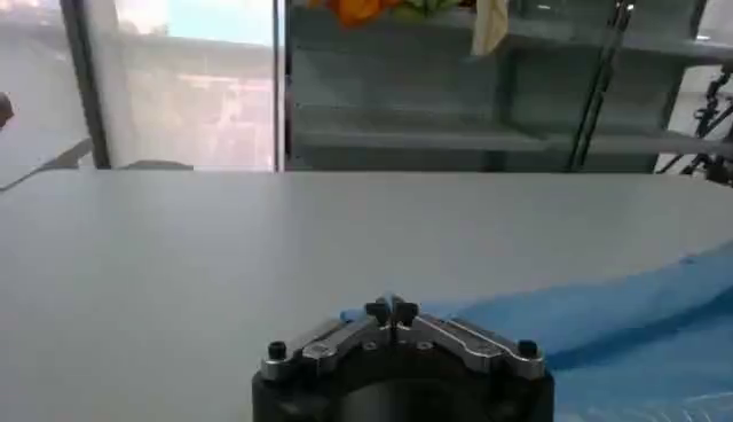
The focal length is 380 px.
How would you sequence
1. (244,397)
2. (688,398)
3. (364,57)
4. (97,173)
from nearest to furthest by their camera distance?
(244,397) → (688,398) → (97,173) → (364,57)

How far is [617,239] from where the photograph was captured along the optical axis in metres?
0.468

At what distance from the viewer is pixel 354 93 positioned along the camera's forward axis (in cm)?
145.3

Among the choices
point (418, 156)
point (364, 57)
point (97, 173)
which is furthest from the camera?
point (418, 156)

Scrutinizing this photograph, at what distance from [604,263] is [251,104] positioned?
4.793ft

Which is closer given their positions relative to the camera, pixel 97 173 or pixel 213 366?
pixel 213 366

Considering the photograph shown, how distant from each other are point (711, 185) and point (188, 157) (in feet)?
5.571

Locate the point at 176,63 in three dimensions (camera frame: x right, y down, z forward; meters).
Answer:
(-0.740, -0.589, 1.456)

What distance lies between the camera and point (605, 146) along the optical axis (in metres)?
1.423

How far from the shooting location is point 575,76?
159.8 cm

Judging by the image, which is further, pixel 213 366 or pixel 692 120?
pixel 692 120

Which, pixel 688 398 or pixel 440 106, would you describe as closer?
pixel 688 398

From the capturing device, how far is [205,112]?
1.543 meters

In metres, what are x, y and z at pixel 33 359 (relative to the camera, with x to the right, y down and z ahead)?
(-0.201, 0.086, 0.226)

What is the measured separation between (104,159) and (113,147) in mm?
66

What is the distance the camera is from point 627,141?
1.461 metres

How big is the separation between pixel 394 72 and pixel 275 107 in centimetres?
48.8

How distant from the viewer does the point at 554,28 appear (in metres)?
1.195

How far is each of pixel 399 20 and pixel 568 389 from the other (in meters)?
1.036

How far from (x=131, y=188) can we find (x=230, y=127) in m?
1.197

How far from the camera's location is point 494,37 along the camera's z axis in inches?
43.96

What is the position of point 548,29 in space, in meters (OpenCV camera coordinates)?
(0.573, -0.591, 1.190)

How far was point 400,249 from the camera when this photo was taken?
393 mm
